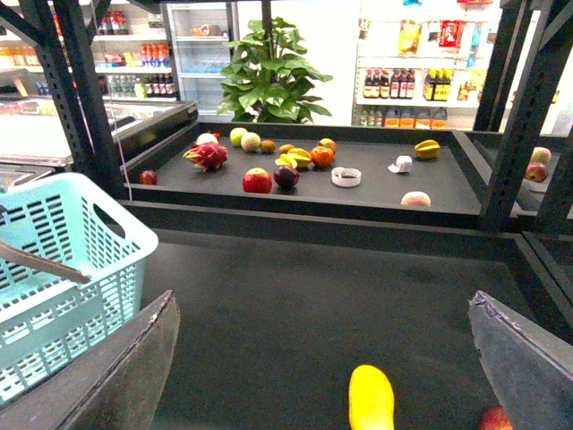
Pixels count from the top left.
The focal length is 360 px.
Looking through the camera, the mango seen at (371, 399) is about 492mm away.
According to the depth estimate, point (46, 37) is 803mm from the camera.
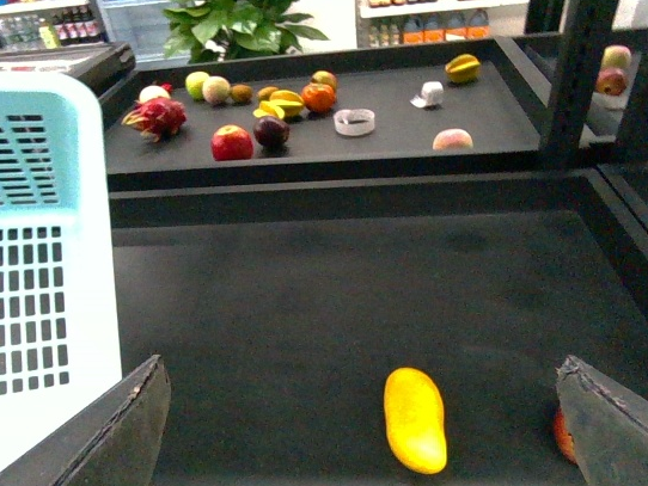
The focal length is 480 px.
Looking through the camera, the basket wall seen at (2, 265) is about 465mm away.
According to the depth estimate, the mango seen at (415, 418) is 491mm from the camera.
